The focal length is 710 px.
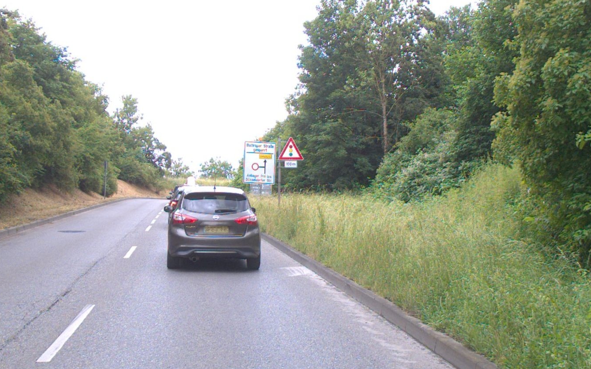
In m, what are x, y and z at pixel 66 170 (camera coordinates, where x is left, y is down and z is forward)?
(13.71, -0.82, 42.27)

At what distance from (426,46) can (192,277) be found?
39.5 m

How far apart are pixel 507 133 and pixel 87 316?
6285 millimetres

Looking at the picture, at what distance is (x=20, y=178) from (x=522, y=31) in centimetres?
2008

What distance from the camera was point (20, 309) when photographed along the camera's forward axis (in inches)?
345

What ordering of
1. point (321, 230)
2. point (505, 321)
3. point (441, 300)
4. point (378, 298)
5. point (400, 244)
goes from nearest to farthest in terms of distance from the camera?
point (505, 321) → point (441, 300) → point (378, 298) → point (400, 244) → point (321, 230)

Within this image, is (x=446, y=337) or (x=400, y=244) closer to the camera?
(x=446, y=337)

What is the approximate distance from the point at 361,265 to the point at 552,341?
230 inches

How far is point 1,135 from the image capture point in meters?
23.6

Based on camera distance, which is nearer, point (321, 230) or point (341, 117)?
point (321, 230)

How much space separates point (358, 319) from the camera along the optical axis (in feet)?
28.0

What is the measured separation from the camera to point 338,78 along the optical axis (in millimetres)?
43250

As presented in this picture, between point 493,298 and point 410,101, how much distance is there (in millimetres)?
37154

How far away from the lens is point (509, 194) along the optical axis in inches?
599

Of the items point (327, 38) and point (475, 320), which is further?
point (327, 38)

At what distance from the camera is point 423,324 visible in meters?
7.55

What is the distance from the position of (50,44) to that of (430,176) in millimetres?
23267

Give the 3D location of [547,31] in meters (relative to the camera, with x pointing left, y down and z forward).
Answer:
(-2.86, -1.66, 8.17)

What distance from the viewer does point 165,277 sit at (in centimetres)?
1222

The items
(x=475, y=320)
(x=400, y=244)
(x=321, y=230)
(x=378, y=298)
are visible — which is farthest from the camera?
(x=321, y=230)

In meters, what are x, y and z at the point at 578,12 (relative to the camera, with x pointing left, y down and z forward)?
(-3.11, -1.81, 7.91)

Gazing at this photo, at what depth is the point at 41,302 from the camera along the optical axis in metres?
9.26

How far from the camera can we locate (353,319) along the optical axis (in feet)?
28.0
